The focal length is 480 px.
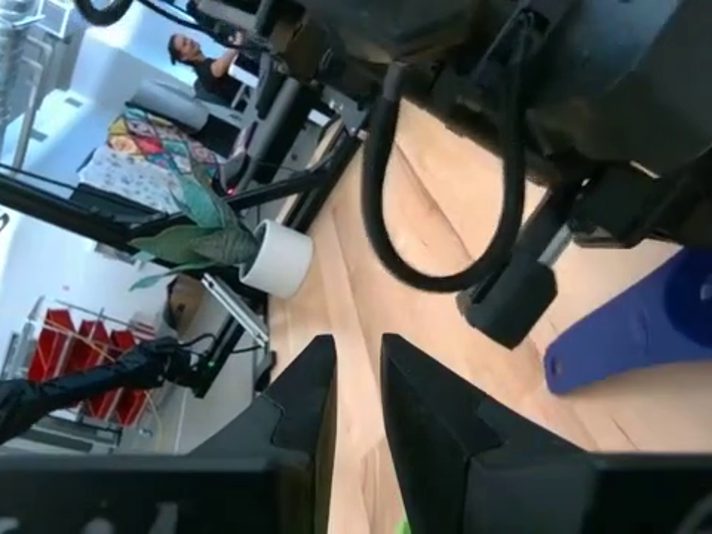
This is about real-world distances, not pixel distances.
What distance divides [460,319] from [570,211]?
172 millimetres

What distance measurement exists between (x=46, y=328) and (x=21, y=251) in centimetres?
74.8

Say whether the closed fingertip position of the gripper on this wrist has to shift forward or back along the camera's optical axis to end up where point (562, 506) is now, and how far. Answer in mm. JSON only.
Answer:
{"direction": "back", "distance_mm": 65}

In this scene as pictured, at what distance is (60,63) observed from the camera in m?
4.19

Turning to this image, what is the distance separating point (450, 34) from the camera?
12.5cm

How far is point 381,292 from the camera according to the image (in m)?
0.47

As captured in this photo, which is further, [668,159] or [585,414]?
[585,414]

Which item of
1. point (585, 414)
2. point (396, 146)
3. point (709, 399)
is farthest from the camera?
point (396, 146)

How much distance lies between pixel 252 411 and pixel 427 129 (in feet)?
1.61

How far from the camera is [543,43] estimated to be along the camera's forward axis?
14.1 centimetres

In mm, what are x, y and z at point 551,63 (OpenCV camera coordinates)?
(55, -58, 141)

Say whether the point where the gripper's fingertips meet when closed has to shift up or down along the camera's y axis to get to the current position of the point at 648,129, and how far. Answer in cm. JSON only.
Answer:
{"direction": "up", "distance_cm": 5.6}

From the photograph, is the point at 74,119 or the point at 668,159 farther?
the point at 74,119

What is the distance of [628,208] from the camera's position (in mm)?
184

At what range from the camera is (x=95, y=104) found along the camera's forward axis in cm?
436.4

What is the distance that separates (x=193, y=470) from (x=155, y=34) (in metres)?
5.12

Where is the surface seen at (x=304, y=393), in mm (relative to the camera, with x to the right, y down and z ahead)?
(-8, 20, 74)

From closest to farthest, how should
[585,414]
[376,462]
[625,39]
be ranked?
1. [625,39]
2. [585,414]
3. [376,462]

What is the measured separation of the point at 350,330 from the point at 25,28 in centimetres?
496.5

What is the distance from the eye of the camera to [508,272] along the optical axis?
7.73 inches

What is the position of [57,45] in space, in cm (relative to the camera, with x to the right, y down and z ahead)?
(-271.3, -201.6, 411.4)

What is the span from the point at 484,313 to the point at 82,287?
5002 mm

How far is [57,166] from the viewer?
4.35 metres

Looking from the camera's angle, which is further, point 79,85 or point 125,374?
point 79,85

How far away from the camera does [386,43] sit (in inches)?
4.88

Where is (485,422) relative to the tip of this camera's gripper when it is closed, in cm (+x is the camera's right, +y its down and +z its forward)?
(1.7, 0.3, -4.2)

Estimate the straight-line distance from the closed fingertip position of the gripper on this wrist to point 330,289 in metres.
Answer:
0.47
